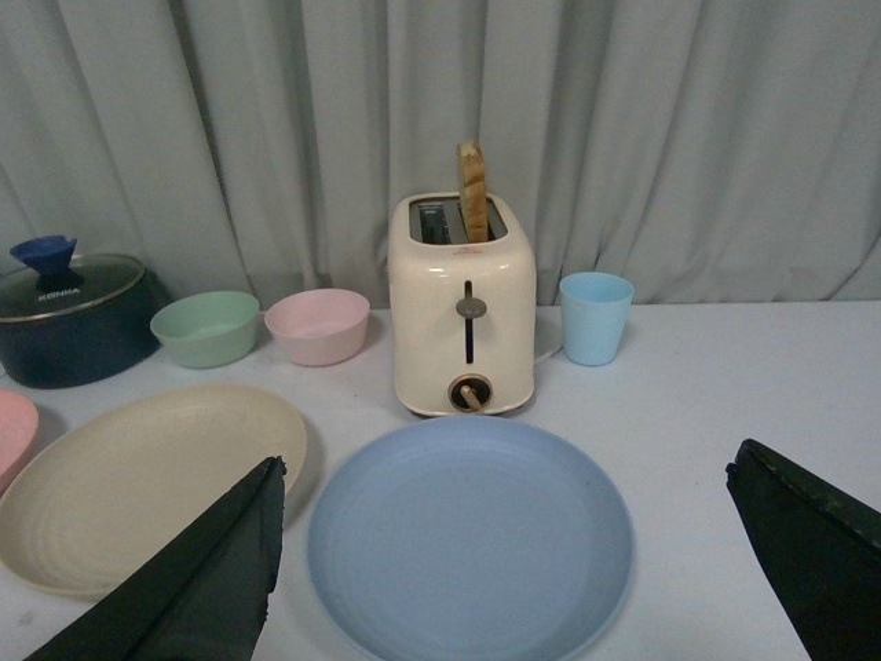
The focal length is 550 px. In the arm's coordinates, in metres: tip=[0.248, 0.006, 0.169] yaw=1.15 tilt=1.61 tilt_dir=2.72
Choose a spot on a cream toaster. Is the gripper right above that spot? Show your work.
Cream toaster: at (463, 296)
Going straight down, the gripper lands: below the picture
Error right in the picture ≈ 0.004 m
Error up in the picture ≈ 0.334 m
Picture right, in the arm's axes = (cos(yaw), sin(yaw)) = (cos(1.15), sin(1.15)) = (0.408, 0.913)
Picture up, in the arm's axes = (-sin(yaw), cos(yaw)) = (-0.913, 0.408)
Move = error right × picture right + error up × picture up = 0.004 × (0.408, 0.913) + 0.334 × (-0.913, 0.408) = (-0.303, 0.140) m
Goal = tip + move = (0.248, 0.006) + (-0.303, 0.140) = (-0.055, 0.146) m
Length of the move = √((-0.303)² + 0.140²) = 0.334 m
Lined up (within 0.02 m)? 0.334 ≥ 0.02, so no
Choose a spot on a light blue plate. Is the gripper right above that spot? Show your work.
Light blue plate: at (472, 537)
Going straight down, the gripper lands: below the picture
Error right in the picture ≈ 0.006 m
Error up in the picture ≈ 0.207 m
Picture right, in the arm's axes = (cos(yaw), sin(yaw)) = (cos(1.15), sin(1.15)) = (0.408, 0.913)
Picture up, in the arm's axes = (-sin(yaw), cos(yaw)) = (-0.913, 0.408)
Move = error right × picture right + error up × picture up = 0.006 × (0.408, 0.913) + 0.207 × (-0.913, 0.408) = (-0.187, 0.090) m
Goal = tip + move = (0.248, 0.006) + (-0.187, 0.090) = (0.061, 0.096) m
Length of the move = √((-0.187)² + 0.090²) = 0.208 m
Lined up (within 0.02 m)? 0.208 ≥ 0.02, so no
